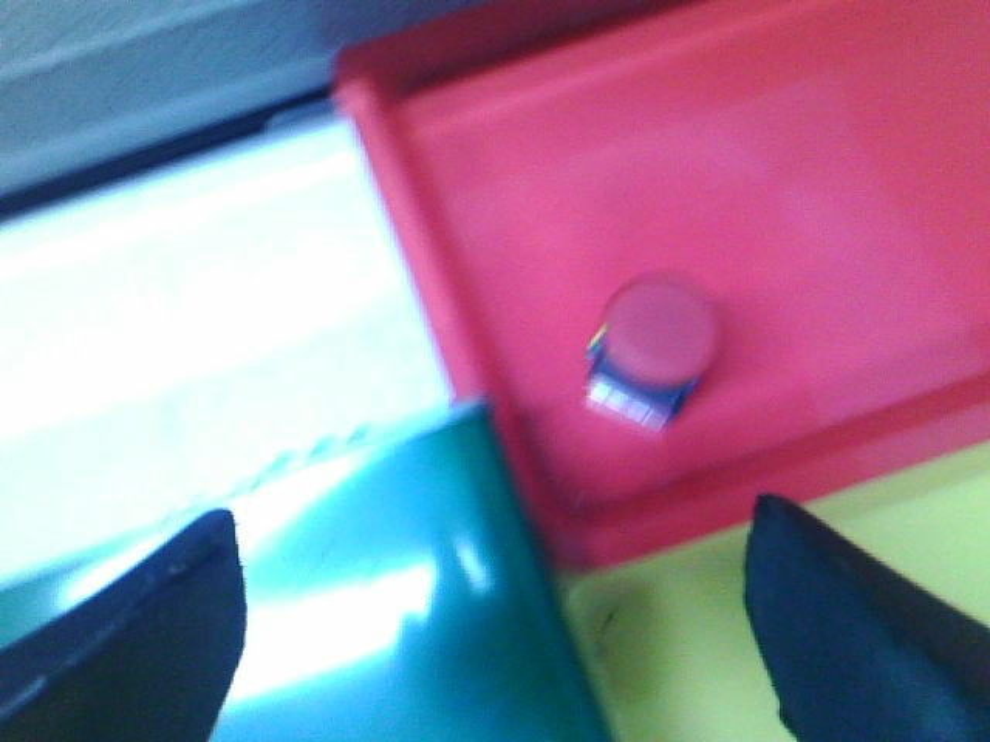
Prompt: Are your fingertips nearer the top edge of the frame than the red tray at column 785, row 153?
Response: No

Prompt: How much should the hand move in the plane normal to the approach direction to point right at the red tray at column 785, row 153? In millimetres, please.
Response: Right: 125 millimetres and up: 35 millimetres

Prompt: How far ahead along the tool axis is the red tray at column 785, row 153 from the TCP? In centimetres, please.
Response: About 24.9 centimetres

